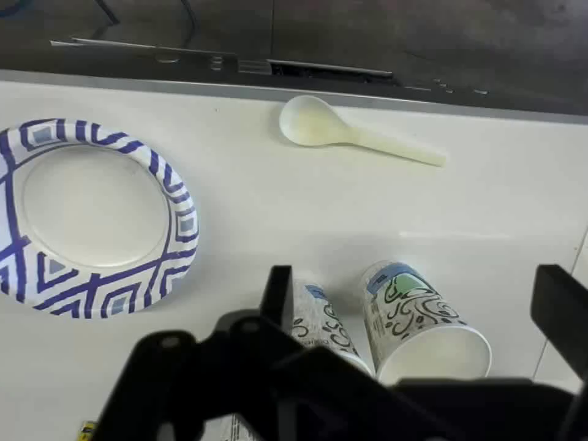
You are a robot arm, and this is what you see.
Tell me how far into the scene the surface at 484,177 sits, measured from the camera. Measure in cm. ~37.7cm
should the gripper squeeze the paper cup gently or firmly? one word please gently
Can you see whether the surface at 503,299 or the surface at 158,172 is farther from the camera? The surface at 503,299
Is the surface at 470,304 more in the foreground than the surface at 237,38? Yep
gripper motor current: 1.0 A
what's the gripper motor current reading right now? 1.0 A
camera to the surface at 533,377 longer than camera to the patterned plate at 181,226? Yep
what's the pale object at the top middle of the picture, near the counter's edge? a spoon
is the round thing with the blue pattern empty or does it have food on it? it's empty
